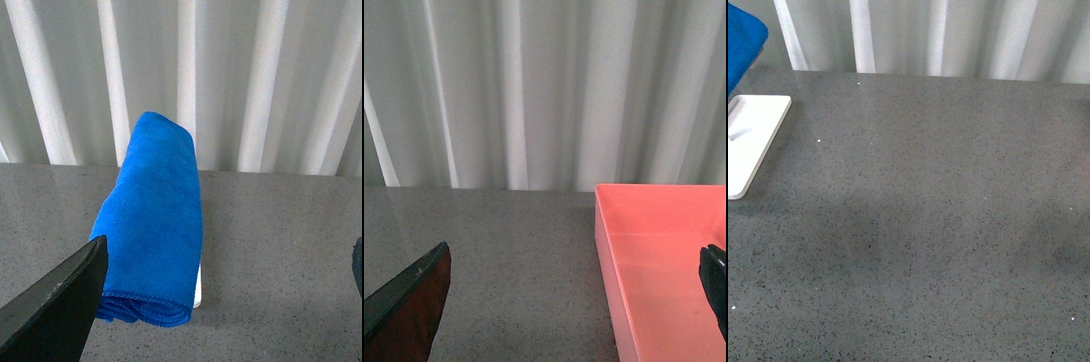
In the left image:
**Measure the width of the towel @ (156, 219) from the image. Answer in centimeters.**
11.6 cm

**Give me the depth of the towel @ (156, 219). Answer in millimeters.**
313 mm

